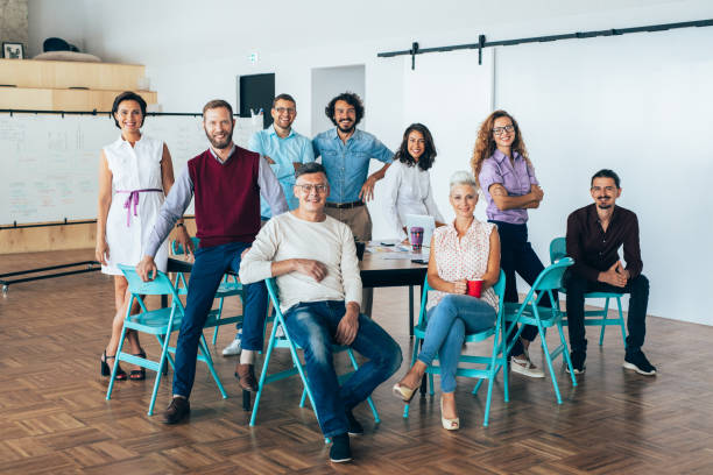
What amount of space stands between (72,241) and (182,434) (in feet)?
26.6

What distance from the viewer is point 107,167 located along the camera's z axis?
5.14m

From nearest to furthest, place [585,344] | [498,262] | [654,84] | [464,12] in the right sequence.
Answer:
[498,262]
[585,344]
[654,84]
[464,12]

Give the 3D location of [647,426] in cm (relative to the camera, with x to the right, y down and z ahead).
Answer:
(150, 98, 434)

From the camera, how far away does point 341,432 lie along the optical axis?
3.84m

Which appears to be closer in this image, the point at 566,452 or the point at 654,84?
the point at 566,452

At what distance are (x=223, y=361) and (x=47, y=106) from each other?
825cm

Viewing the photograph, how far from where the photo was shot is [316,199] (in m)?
4.24

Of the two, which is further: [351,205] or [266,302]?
[351,205]

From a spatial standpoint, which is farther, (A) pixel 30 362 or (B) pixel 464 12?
(B) pixel 464 12

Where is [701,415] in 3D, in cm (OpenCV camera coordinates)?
(186, 95, 453)

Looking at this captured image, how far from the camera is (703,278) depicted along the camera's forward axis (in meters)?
6.94

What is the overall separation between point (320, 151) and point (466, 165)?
2972mm

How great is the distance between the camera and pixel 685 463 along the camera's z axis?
12.5ft

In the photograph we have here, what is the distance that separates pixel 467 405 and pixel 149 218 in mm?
2223

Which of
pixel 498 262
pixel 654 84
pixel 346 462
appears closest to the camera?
pixel 346 462

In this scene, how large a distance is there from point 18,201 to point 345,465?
6767mm

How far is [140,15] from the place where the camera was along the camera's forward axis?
13211 mm

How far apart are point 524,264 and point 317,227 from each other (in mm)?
1604

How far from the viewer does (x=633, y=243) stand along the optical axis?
215 inches

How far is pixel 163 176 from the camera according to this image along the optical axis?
5.26 meters

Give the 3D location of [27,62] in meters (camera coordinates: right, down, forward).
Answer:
(-4.86, -2.59, 12.45)

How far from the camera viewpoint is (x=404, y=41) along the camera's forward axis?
30.8 ft
